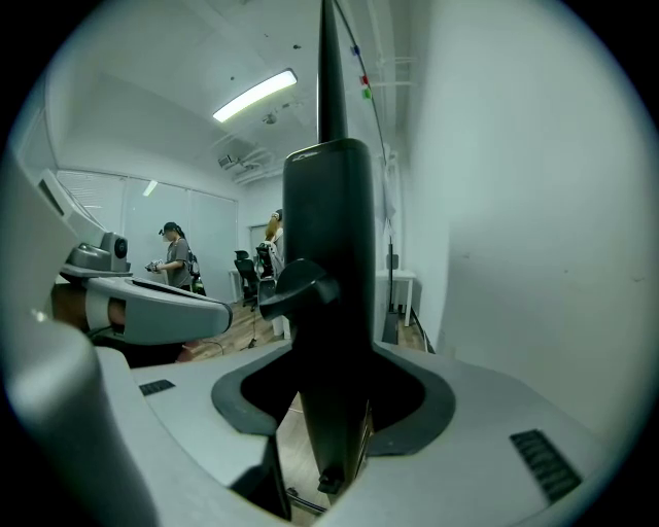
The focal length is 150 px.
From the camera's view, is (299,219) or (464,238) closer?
(299,219)

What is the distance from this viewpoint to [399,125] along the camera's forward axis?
2.384 metres

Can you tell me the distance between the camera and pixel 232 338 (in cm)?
181.9

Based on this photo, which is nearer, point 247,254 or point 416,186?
point 416,186

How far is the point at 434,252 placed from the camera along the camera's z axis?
1.569 metres

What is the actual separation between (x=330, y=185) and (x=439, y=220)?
1.785 meters

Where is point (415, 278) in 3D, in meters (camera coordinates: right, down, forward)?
(1.369, 0.263, 2.344)

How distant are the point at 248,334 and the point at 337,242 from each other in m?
2.463

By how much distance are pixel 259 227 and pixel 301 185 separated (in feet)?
12.845

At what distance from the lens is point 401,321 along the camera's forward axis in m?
2.182

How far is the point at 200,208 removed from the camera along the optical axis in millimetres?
2465

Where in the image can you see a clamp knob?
(293, 286)

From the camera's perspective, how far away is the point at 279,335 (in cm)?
201.3

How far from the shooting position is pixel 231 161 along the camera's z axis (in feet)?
8.948

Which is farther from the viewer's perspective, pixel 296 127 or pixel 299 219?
pixel 296 127

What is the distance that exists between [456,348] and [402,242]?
6.726 ft

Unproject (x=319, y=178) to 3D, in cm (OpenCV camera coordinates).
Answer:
(-0.6, -4.0, 6.9)

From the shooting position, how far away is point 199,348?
4.806ft
